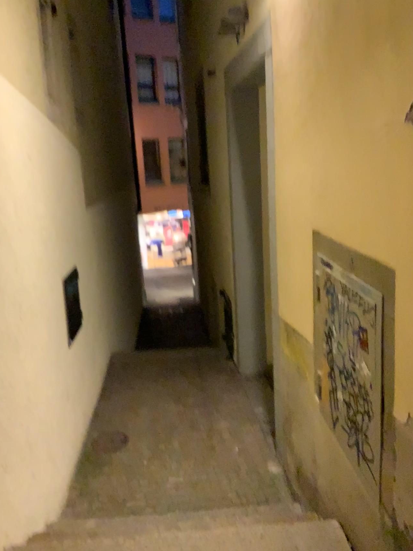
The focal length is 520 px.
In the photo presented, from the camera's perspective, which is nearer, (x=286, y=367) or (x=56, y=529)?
(x=56, y=529)

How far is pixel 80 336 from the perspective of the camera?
4.24m

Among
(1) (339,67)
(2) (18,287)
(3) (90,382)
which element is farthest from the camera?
(3) (90,382)

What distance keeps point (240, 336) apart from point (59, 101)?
249cm

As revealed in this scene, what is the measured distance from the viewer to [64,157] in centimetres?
385

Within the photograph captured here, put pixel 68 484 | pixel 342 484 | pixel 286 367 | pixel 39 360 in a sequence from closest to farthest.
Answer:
pixel 342 484 < pixel 39 360 < pixel 286 367 < pixel 68 484

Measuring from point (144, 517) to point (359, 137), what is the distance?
185 centimetres

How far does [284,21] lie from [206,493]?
270 cm

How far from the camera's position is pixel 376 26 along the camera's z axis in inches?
58.3

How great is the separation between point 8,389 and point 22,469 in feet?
1.43

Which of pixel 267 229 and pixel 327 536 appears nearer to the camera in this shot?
pixel 327 536

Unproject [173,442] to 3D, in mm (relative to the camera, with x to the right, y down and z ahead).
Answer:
(-253, 1259, 3900)

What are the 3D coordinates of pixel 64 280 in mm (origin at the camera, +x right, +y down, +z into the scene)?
(-1005, 35, 3633)

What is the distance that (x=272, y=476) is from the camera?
335cm

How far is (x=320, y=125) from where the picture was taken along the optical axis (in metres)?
2.04

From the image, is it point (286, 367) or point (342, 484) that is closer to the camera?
point (342, 484)

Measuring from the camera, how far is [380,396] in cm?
155

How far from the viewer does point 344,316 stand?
6.12 ft

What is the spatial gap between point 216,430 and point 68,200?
213cm

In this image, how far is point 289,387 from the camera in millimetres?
3068

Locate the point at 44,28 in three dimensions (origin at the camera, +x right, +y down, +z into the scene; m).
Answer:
(-1.09, -1.66, 3.45)

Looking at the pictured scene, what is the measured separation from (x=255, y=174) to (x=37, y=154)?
2.05 metres

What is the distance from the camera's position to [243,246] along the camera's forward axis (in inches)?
181
